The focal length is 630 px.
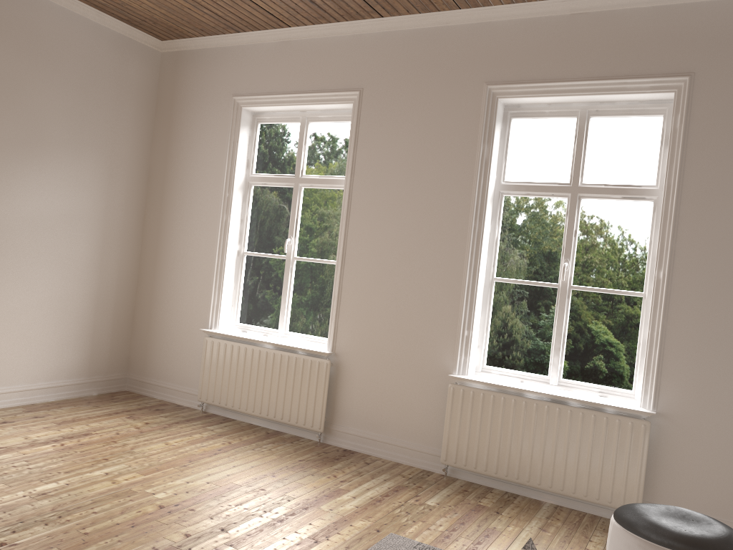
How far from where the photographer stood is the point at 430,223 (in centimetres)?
435

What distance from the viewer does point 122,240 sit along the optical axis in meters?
5.48

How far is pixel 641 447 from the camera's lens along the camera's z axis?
3.60 meters

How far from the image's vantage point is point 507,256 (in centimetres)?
430

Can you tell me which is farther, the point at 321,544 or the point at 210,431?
the point at 210,431

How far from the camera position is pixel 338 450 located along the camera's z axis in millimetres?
4515

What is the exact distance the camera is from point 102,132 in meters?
5.19

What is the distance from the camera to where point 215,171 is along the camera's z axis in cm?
529

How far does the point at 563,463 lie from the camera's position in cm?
379

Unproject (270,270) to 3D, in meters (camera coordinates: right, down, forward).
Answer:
(-0.79, -0.04, 5.24)

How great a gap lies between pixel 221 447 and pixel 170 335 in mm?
1519

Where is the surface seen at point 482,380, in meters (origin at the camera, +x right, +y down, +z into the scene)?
(0.74, 0.68, 4.08)

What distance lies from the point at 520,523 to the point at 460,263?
64.4 inches

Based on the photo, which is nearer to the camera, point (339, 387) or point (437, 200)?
point (437, 200)

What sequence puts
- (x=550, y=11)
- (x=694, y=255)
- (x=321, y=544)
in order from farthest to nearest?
(x=550, y=11)
(x=694, y=255)
(x=321, y=544)

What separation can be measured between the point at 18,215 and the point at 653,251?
14.3 ft

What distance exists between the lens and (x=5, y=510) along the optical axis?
2.95m

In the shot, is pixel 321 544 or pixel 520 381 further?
pixel 520 381

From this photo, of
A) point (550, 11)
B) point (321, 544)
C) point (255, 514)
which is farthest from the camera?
point (550, 11)

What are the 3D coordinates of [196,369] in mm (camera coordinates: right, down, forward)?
(-1418, 785, 5296)

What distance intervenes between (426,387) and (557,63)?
2266 mm

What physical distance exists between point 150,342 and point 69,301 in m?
0.78

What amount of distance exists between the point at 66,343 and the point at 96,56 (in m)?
2.31
